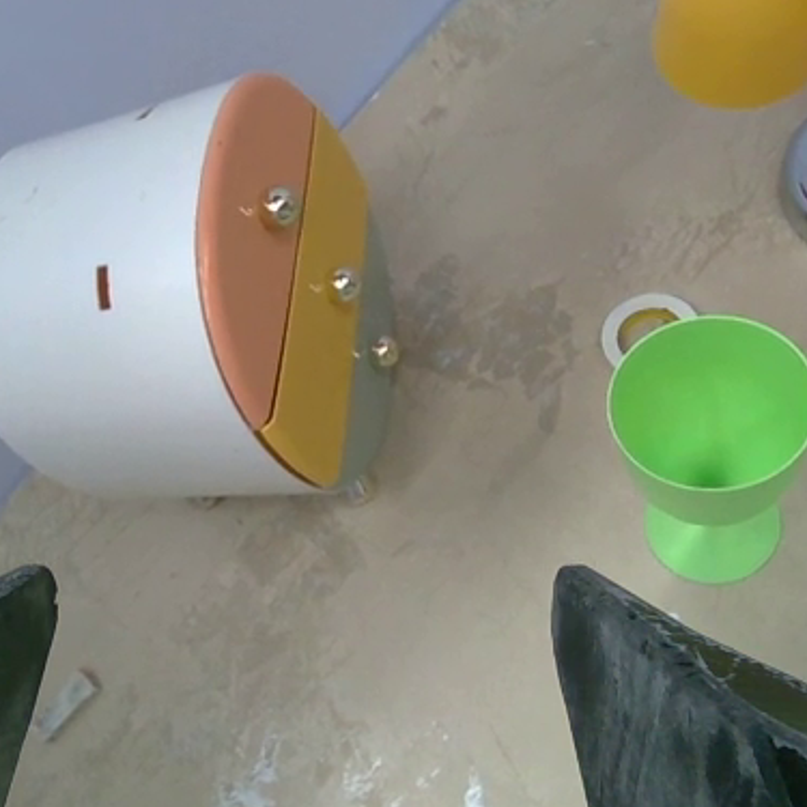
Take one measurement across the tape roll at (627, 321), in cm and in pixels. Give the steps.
True size ≈ 5.5 cm
Edges: (603, 344), (676, 298)
Size in pixels = sqrt((676 - 603)^2 + (344 - 298)^2) = 86 px
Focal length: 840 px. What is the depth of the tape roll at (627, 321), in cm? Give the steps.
Distance = focal length * true size / size in pixels = 840 * 5.5 / 86 = 53.7 cm
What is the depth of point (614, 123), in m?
0.636
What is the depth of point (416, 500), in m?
0.572
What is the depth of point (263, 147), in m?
0.443
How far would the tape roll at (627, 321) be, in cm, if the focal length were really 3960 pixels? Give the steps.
Distance = focal length * true size / size in pixels = 3960 * 5.5 / 86 = 253.3 cm
